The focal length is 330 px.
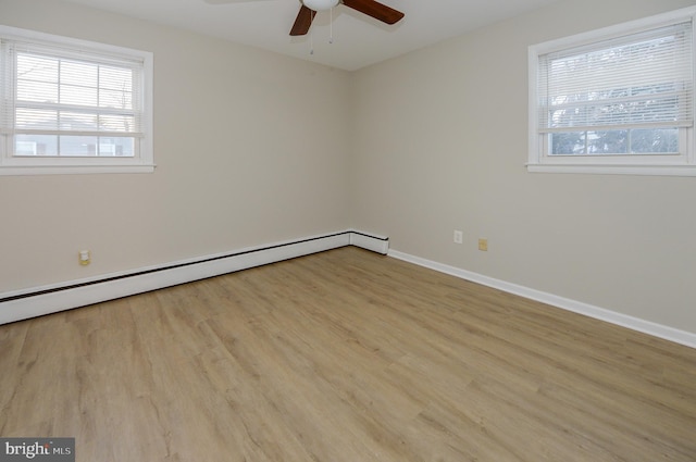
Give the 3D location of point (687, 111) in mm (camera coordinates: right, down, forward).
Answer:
(2153, -758, 2107)

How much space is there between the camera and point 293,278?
3434 millimetres

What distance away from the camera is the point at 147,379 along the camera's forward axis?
1828 mm

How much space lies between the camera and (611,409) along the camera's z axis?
162 centimetres

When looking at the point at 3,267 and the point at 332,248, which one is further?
the point at 332,248

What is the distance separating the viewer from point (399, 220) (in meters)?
4.07

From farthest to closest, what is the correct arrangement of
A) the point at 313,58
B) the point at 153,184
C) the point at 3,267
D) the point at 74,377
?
the point at 313,58, the point at 153,184, the point at 3,267, the point at 74,377

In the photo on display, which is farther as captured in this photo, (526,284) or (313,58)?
(313,58)

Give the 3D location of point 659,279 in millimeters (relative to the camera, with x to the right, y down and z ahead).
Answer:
(2127, 334, 2271)

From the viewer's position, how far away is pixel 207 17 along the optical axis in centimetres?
287

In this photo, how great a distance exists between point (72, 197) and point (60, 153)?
13.8 inches

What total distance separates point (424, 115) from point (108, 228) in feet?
10.7

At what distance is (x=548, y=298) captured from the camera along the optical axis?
280cm

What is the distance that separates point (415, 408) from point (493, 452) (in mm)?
370

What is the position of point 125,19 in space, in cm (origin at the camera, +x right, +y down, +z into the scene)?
(-186, -178, 279)

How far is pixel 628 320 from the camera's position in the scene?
7.92 feet

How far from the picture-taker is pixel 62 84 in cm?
263

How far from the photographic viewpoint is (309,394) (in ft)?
5.66

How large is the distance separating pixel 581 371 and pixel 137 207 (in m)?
3.56

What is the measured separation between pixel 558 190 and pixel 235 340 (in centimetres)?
271

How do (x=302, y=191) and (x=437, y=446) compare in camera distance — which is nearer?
(x=437, y=446)

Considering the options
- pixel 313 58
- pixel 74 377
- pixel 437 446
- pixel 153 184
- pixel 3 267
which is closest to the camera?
pixel 437 446

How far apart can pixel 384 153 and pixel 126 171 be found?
9.02 feet
